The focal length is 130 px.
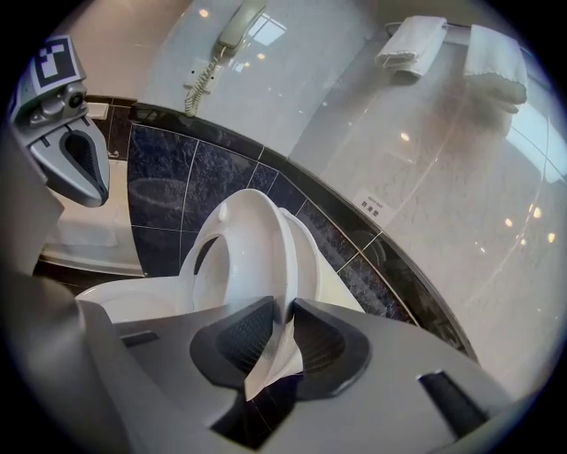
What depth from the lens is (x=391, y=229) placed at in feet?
0.778

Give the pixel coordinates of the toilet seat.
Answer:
(236, 252)

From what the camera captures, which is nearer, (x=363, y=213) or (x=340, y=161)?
(x=363, y=213)

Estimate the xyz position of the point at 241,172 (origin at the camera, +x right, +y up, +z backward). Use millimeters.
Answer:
(-171, 231, -492)

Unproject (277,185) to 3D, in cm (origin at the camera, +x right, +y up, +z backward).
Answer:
(-3.0, 19.5, -56.2)

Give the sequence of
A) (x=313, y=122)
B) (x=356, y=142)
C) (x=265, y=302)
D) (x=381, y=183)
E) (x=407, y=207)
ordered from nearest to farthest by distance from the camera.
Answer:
(x=265, y=302), (x=407, y=207), (x=381, y=183), (x=356, y=142), (x=313, y=122)

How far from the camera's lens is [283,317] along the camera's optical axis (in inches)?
3.86

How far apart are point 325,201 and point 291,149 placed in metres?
0.304

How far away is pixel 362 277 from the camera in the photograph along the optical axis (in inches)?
10.72

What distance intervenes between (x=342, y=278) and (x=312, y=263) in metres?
0.207

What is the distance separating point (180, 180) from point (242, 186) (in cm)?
24.3

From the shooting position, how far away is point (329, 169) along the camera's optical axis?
368 mm

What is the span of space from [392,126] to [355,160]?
132mm

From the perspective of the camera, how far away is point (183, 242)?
0.578 meters

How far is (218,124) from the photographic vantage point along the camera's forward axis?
0.338 m

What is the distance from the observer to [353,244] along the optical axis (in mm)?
298

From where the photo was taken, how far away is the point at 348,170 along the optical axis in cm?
32.0

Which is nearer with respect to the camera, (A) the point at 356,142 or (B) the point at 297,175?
(A) the point at 356,142
